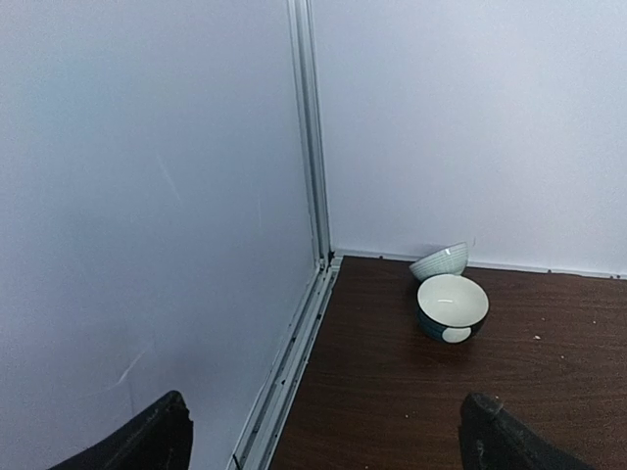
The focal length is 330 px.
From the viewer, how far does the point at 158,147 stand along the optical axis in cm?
23.4

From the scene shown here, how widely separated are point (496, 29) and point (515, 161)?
23.1cm

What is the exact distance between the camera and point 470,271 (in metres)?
0.60

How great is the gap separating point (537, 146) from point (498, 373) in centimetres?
38.7

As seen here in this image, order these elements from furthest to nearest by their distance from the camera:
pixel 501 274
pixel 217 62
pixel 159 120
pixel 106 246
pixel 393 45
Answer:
pixel 501 274
pixel 393 45
pixel 217 62
pixel 159 120
pixel 106 246

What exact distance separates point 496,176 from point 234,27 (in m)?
0.49

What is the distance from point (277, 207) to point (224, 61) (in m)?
0.23

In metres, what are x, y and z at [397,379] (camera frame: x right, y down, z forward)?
(0.104, 0.185, 0.423)

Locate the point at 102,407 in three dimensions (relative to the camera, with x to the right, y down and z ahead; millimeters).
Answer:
(-159, 118, 183)

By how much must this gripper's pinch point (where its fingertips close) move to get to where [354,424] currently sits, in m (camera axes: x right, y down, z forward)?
(0.039, 0.173, 0.280)

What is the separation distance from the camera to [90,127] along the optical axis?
0.17m

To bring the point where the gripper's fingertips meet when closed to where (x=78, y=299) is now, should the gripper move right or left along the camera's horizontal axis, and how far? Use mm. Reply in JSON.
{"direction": "left", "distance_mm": 158}

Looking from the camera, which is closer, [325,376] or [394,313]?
[325,376]

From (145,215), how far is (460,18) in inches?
20.40

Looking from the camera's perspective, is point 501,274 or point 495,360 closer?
point 495,360

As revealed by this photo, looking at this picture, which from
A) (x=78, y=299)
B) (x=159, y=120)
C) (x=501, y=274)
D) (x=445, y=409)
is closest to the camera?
(x=78, y=299)

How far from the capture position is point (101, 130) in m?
0.18

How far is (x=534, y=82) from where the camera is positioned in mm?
423

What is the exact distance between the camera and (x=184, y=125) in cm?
26.3

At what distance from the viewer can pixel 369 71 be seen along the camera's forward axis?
0.49m

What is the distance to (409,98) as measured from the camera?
1.651 ft

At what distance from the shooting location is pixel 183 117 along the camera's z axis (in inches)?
10.19

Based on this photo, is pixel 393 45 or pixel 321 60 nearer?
pixel 393 45

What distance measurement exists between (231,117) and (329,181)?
1.034 ft

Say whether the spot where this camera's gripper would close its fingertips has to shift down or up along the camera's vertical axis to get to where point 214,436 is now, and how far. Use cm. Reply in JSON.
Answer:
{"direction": "down", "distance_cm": 16.6}

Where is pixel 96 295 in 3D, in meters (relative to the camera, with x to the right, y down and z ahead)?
(-0.152, 0.034, 0.186)

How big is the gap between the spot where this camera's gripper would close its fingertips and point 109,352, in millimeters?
186
